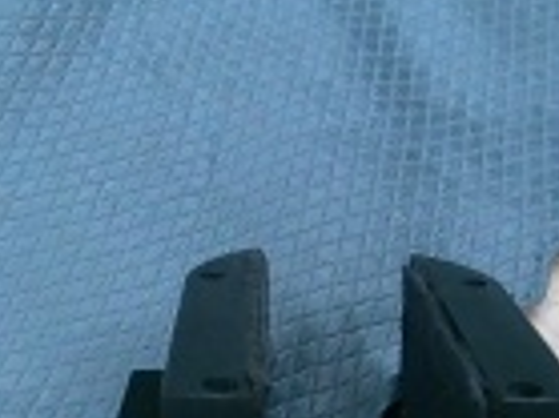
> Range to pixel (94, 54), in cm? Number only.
13.4
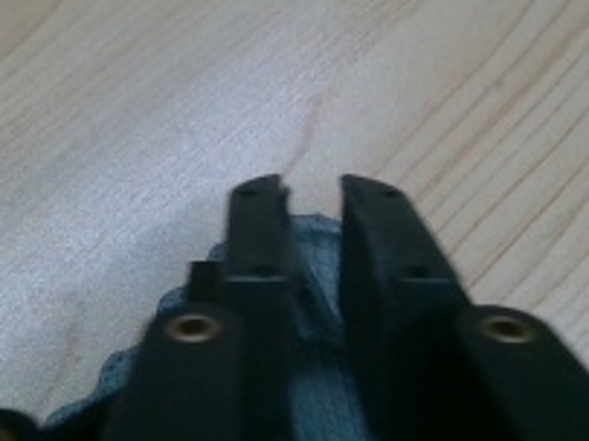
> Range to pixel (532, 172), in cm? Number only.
13.9
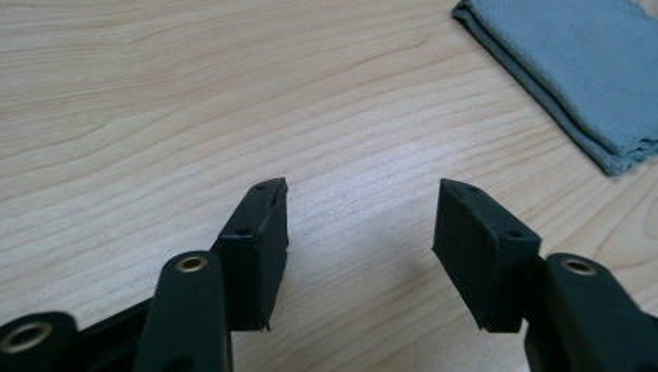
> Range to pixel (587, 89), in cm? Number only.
16.5
